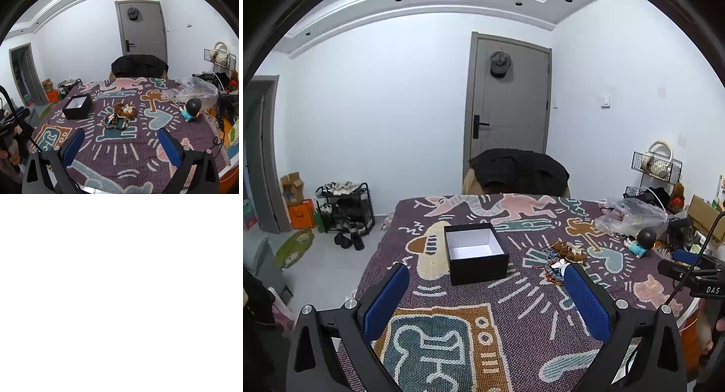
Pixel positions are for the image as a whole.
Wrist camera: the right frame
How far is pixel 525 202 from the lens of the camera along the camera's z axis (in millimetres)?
634

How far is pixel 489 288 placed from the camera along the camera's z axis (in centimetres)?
30.8

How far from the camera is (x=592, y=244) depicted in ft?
1.441

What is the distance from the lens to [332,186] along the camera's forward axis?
1378 mm

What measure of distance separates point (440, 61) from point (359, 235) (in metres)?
1.834

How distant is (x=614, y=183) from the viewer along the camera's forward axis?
3.293ft

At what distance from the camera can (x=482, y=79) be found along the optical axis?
1.450 metres

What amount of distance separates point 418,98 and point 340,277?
1.695m

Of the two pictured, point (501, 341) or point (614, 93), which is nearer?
point (501, 341)

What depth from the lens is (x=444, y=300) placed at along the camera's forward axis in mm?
273

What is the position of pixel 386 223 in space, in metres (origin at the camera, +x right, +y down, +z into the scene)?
(-0.326, 0.045, 0.548)

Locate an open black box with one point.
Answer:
(477, 253)

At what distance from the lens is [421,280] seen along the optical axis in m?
0.308

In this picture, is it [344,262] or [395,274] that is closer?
[395,274]

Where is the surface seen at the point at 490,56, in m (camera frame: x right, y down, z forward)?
(0.044, -1.487, 1.348)

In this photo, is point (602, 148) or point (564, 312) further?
point (602, 148)

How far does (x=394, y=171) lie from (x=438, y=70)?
1.079 metres

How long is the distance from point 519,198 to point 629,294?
18.18 inches
